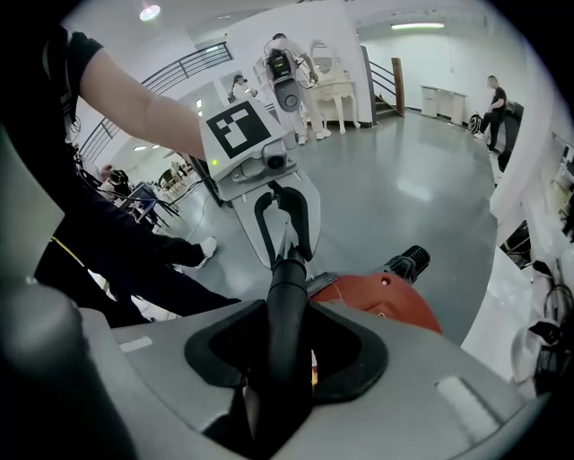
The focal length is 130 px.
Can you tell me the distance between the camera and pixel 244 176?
141 mm

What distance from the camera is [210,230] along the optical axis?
1203 mm

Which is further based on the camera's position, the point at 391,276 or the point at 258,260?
the point at 258,260

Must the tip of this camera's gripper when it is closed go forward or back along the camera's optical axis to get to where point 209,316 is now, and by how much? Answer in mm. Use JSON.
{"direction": "back", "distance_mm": 41}

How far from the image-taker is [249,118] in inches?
4.43

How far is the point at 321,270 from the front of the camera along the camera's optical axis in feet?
2.086

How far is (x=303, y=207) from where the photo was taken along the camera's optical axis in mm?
158

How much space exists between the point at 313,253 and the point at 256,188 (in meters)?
0.101

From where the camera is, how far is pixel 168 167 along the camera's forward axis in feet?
9.789

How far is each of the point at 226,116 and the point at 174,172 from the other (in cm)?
481.4

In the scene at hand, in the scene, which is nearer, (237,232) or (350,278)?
(350,278)

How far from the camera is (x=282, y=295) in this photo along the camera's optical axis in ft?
0.342

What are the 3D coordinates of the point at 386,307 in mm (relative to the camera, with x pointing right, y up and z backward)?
(118, -88, -128)

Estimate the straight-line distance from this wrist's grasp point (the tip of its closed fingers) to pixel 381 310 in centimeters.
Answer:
12.7

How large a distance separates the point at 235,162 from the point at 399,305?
24.1 centimetres

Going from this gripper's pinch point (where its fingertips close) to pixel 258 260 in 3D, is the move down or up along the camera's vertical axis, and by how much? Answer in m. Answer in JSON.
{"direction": "down", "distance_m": 0.114}

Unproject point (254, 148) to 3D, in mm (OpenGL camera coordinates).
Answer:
(-33, 86, -122)

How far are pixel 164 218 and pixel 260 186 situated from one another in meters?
2.979

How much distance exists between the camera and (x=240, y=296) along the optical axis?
69.0cm

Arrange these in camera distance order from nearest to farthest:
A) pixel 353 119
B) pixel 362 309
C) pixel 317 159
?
pixel 362 309, pixel 317 159, pixel 353 119

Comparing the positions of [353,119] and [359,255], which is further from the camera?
[353,119]

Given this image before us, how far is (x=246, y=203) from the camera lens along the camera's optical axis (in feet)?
0.493

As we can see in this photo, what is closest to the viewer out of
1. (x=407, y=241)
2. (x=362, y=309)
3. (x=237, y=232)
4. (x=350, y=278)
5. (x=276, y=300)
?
(x=276, y=300)

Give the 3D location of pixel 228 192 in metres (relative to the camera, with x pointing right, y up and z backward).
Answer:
(-0.068, 0.047, -0.146)

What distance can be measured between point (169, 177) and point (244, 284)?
4.393 meters

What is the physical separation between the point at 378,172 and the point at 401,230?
2.023 feet

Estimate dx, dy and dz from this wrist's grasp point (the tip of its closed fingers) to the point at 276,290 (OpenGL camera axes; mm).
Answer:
(-2, 5, -2)
